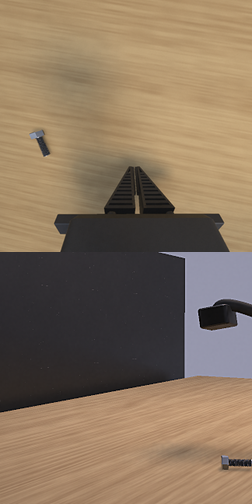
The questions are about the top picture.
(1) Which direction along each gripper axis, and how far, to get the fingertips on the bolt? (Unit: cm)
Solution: 10.3 cm left; 1.2 cm up; 2.7 cm forward
